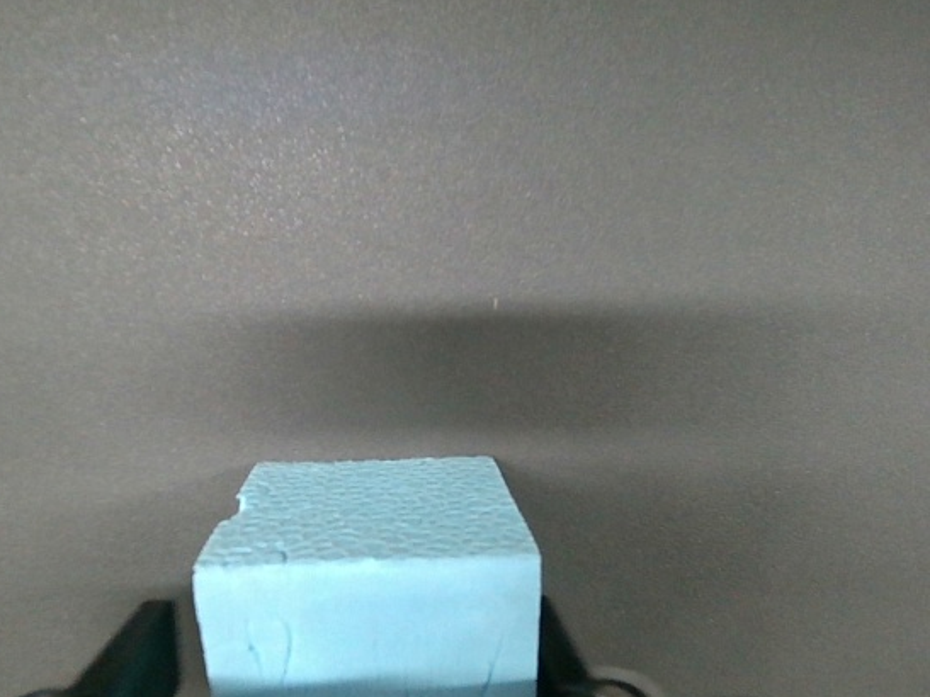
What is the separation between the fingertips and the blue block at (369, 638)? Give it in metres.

0.066 metres

